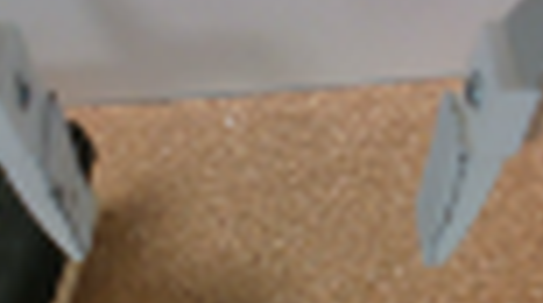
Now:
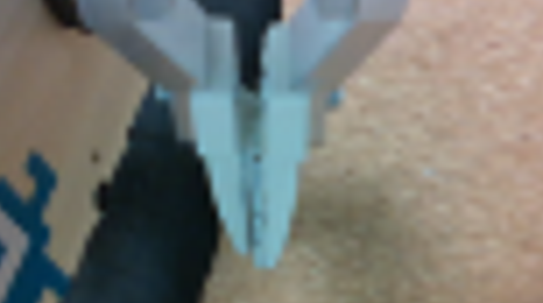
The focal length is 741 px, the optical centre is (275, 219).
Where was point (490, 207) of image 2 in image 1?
hidden
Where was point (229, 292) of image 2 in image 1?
out of view
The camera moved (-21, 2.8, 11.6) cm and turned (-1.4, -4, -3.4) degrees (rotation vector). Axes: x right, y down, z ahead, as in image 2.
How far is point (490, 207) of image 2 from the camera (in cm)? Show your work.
In image 1: hidden, so can't triangulate
Estimated depth ~ 33.1 cm
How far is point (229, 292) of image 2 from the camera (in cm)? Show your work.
In image 1: out of view, so can't triangulate
Estimated depth ~ 33.8 cm
